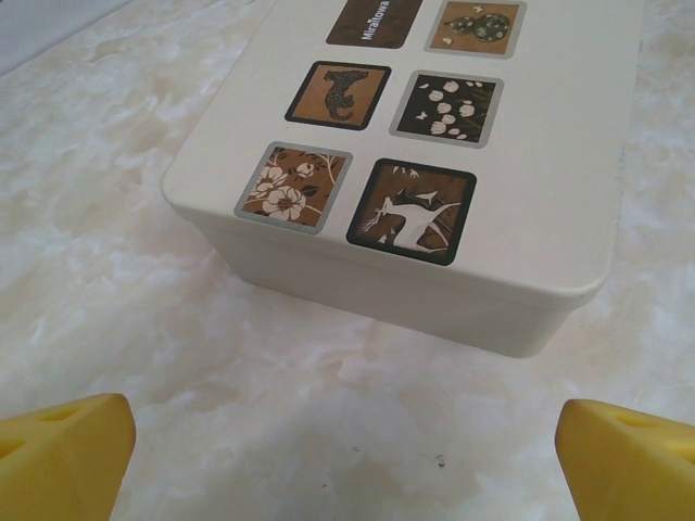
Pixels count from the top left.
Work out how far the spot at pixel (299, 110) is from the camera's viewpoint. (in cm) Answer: About 18.9 cm.
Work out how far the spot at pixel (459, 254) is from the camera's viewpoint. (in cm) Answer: About 14.4 cm.
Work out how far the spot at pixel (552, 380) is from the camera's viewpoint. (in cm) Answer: About 19.6 cm.
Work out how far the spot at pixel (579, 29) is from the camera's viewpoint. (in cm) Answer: About 18.0 cm.
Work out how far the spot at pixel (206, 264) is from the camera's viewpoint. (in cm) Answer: About 26.5 cm.
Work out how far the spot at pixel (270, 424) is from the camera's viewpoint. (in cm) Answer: About 21.2 cm.
